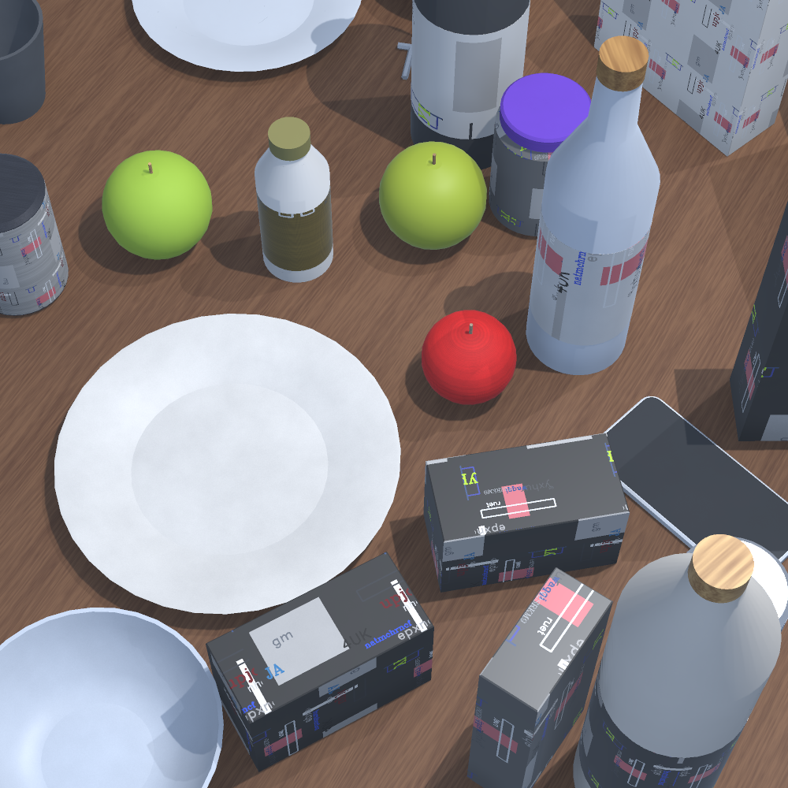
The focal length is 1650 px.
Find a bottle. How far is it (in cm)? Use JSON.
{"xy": [595, 223], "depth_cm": 108.1}
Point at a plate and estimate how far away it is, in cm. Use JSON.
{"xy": [227, 463], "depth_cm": 118.9}
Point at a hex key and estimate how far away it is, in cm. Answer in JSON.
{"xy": [407, 59], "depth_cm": 139.8}
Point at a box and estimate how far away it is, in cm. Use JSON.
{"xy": [537, 683], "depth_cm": 92.3}
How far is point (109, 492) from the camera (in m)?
1.170
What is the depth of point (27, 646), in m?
1.076
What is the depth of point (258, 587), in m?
1.126
